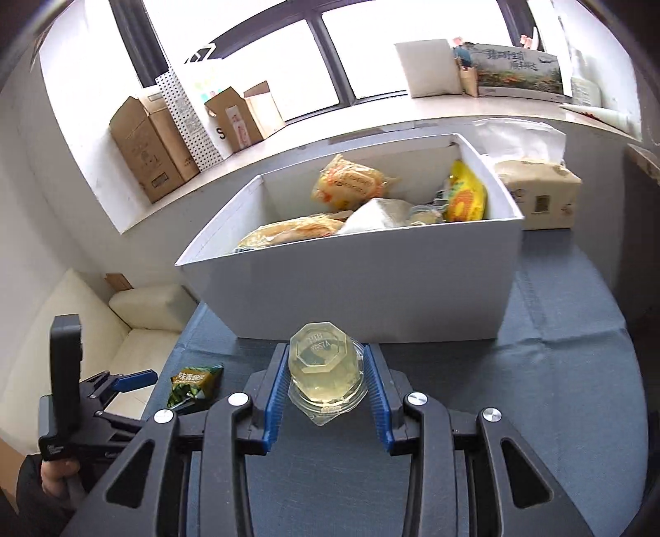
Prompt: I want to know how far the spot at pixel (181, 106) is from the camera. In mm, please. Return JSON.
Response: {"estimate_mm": 545}

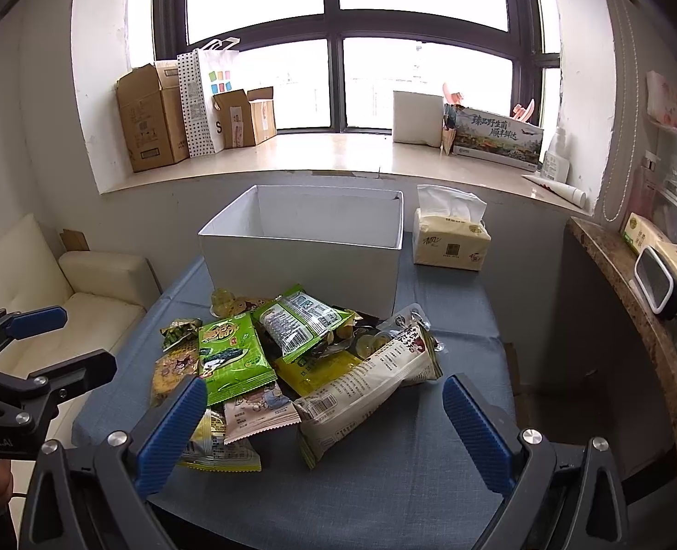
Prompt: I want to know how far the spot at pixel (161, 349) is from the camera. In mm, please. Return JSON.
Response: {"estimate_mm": 353}

